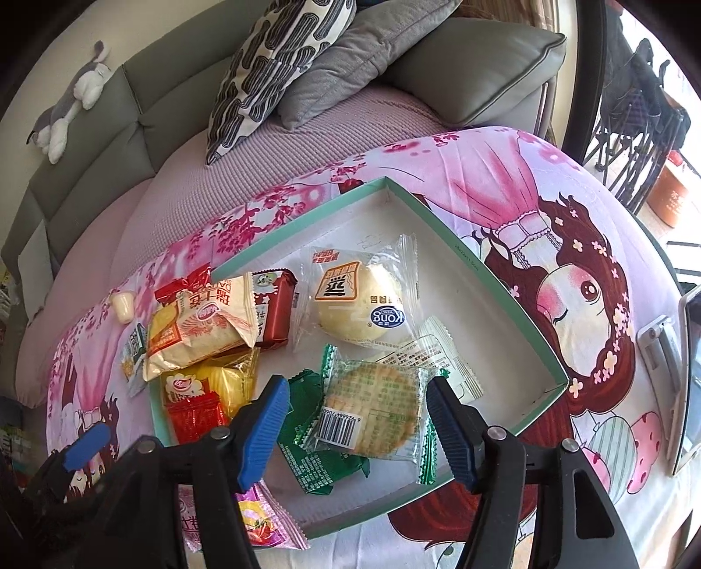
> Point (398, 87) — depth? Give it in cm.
It's 37.3 cm away.
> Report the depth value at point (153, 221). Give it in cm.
That's 38.1 cm.
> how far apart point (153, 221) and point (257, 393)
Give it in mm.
Roughly 425 mm.
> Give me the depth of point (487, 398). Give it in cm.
About 15.7 cm.
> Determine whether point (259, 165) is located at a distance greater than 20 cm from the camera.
Yes
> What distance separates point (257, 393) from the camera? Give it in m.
It's roughly 0.189 m from the lens.
